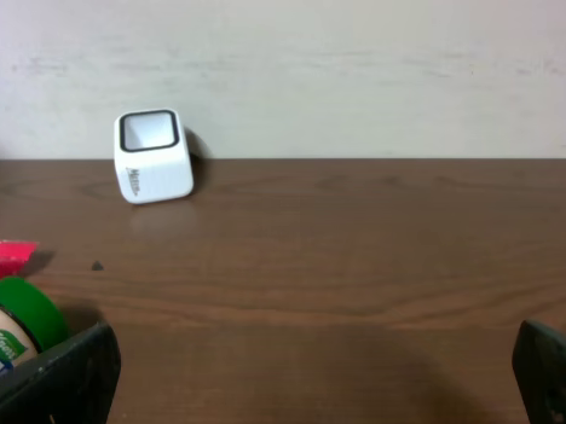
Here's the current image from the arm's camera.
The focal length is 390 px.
Would lining up on the jar at (4, 325) mean heading right? no
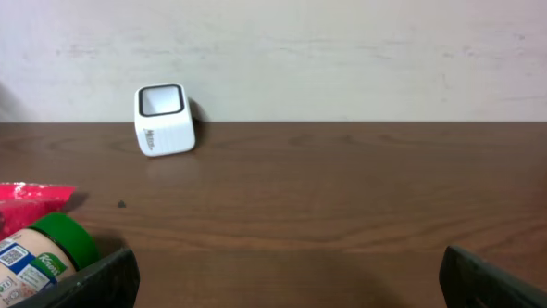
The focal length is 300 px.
Would lining up on the red bag at (23, 200) mean heading right? no
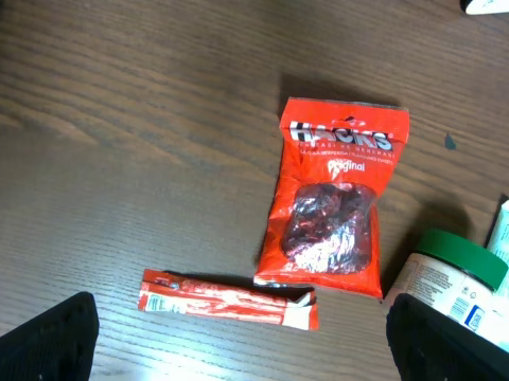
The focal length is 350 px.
Would lining up on the red bag at (345, 137) mean heading right? yes
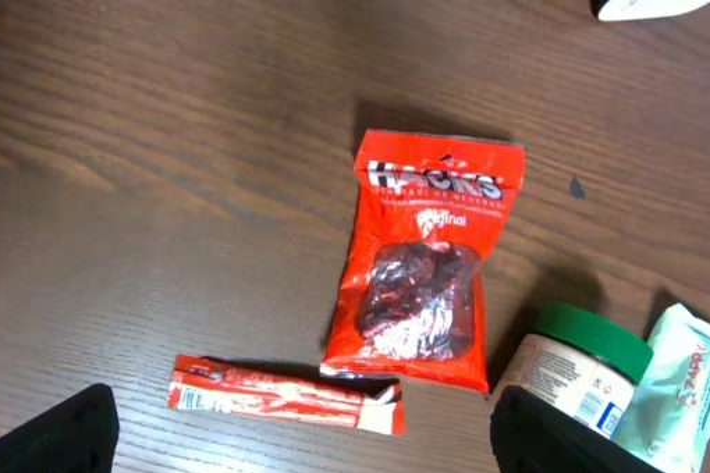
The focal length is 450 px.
Would lining up on the mint wipes pack at (667, 425) mean heading right? yes
